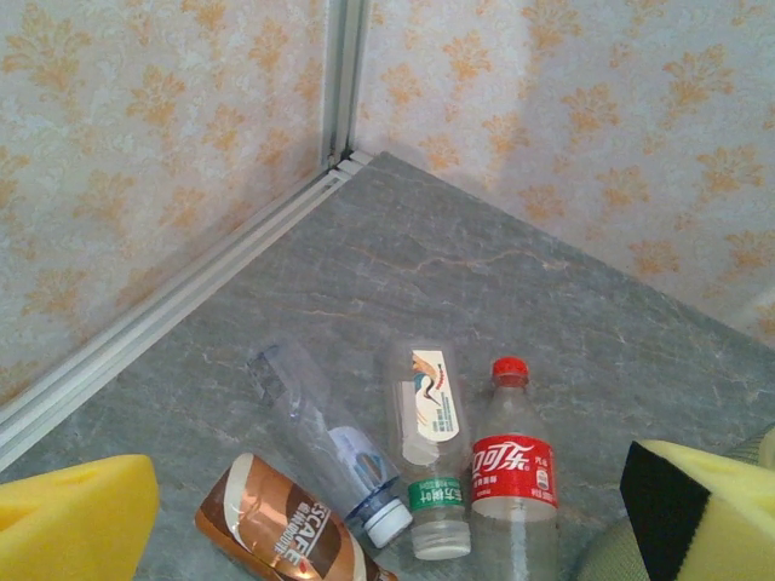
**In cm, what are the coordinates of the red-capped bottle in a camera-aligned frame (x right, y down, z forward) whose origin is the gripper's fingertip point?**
9.3, 10.7, 24.0

